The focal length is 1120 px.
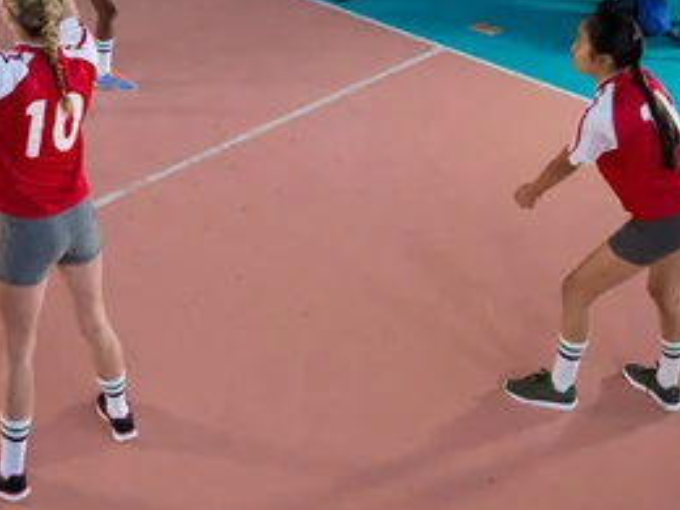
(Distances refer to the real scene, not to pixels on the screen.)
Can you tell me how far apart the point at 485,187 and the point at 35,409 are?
3.20m

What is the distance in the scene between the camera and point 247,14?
29.5 feet

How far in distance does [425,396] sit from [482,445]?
377mm

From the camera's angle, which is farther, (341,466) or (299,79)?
(299,79)

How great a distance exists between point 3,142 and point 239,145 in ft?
11.3

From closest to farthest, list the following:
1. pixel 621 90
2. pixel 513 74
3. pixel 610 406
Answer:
pixel 621 90 < pixel 610 406 < pixel 513 74

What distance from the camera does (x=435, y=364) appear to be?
551cm

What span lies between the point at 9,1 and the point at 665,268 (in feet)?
9.42

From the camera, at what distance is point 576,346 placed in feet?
16.9

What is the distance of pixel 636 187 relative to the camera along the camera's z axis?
179 inches

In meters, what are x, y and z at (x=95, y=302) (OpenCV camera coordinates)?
(-0.94, 0.18, 4.29)

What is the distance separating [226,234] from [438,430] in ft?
5.81

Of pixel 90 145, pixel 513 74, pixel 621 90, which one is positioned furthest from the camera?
pixel 513 74

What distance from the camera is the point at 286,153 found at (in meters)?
7.05

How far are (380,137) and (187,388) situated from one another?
9.16 ft

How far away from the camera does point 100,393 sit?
4901 millimetres

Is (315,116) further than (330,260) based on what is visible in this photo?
Yes

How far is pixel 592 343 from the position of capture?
577 centimetres

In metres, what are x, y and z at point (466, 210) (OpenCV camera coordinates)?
(0.74, -0.27, 6.70)

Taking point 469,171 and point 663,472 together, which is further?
point 469,171

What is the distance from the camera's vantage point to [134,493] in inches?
181

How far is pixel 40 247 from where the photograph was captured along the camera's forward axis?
3885 millimetres

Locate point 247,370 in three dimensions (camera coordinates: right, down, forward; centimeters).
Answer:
(-44, 53, 530)
